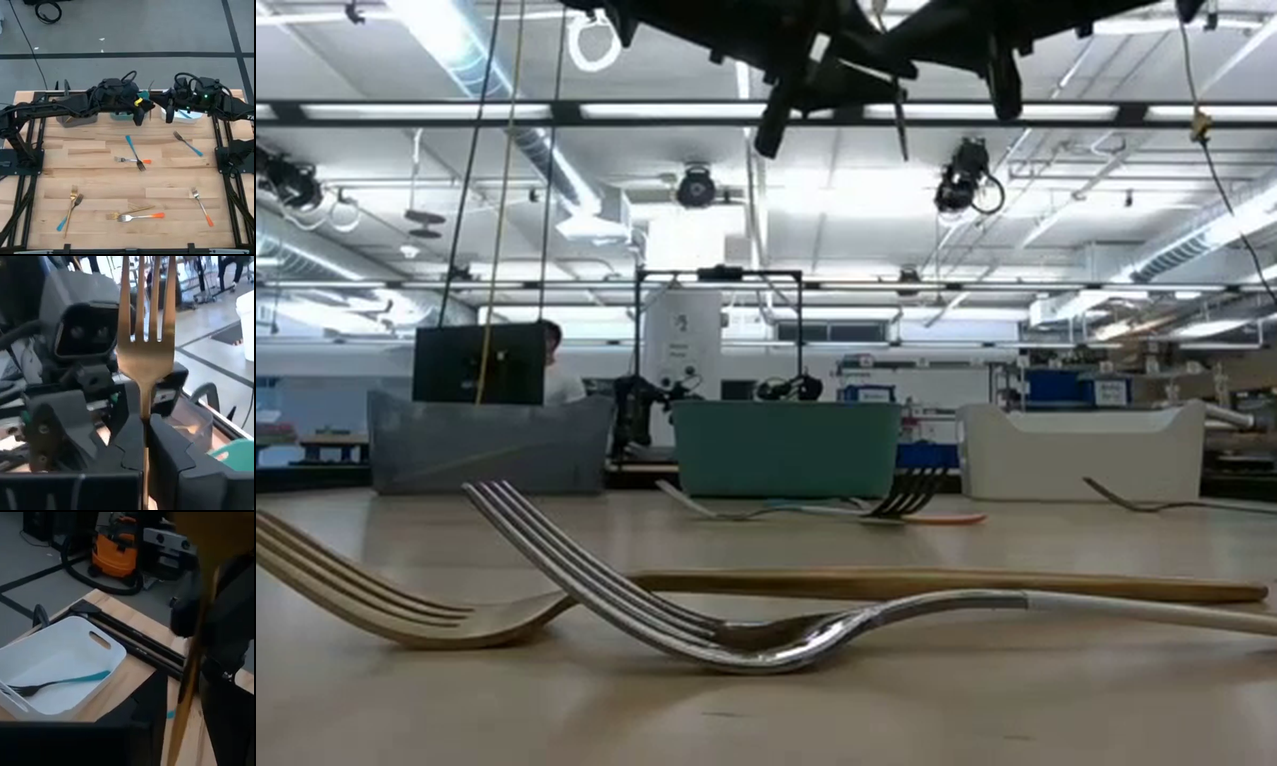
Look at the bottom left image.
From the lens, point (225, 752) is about 7.1 cm away.
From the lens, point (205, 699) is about 8.9 cm away.
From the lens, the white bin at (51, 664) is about 47.4 cm away.
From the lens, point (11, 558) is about 234.9 cm away.
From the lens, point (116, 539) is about 246.9 cm away.
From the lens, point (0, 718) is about 37.9 cm away.
